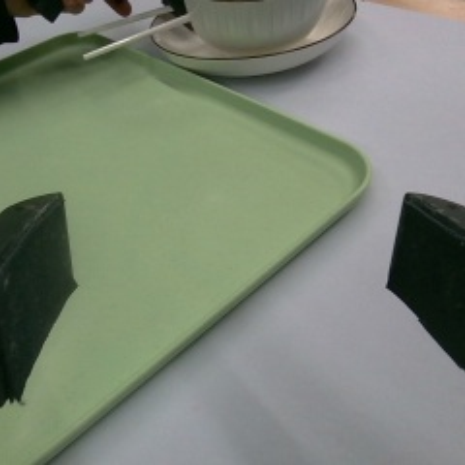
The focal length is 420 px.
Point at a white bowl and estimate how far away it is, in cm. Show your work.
Position in the image: (239, 24)
Edge pixels: (192, 25), (314, 25)
Apparent size = 314 - 192 = 122 px
Physical size ~ 9.4 cm
Distance from the camera = focal length * physical size / apparent size = 420 * 9.4 / 122 = 32.4 cm
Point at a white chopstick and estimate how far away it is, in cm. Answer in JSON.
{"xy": [183, 20], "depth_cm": 36.8}
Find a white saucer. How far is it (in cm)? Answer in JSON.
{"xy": [214, 64], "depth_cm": 32.8}
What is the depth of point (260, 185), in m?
0.257
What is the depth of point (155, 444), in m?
0.164
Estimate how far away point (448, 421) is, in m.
0.154
